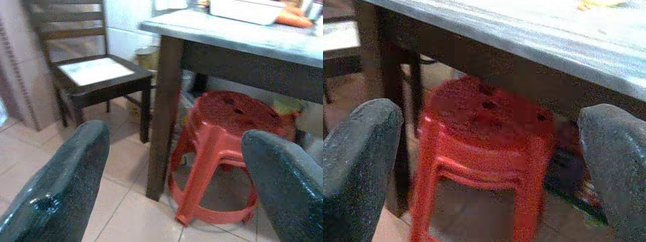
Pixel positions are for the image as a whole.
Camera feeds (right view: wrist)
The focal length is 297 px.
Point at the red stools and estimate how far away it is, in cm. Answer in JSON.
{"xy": [482, 153], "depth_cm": 56.9}
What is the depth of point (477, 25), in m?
0.359
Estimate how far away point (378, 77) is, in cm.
61.6
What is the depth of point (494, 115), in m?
0.644
